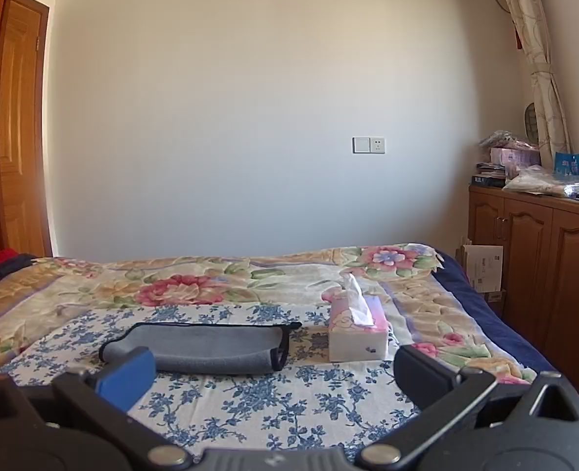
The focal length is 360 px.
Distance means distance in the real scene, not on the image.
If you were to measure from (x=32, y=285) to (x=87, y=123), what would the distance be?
1.364m

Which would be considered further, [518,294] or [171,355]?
[518,294]

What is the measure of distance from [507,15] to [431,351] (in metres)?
2.224

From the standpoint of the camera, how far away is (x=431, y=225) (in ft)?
6.301

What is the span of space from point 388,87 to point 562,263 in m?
1.251

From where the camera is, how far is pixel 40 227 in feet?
6.095

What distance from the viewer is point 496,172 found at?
5.266 feet

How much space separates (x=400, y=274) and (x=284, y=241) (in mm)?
1013

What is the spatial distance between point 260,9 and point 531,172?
1622mm

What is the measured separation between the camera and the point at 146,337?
602 millimetres

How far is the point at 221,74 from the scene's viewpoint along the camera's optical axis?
1.819m

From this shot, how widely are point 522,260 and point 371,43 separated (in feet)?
4.423

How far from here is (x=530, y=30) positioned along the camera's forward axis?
130.3cm

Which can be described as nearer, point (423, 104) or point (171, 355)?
point (171, 355)

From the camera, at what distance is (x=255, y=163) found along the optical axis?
190.2cm

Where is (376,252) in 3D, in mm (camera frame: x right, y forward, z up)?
(290, 1181, -53)

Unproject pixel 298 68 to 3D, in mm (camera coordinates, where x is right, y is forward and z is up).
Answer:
(51, 1808, 895)

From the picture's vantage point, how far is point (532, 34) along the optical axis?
1.307 metres

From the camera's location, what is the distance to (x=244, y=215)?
76.86 inches

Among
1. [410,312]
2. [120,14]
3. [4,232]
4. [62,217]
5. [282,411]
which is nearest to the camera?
[282,411]

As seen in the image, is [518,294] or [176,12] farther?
[176,12]

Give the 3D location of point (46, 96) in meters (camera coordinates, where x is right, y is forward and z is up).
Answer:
(-1.544, 1.835, 0.935)

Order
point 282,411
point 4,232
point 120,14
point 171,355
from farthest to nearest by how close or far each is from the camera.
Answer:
point 120,14, point 4,232, point 171,355, point 282,411
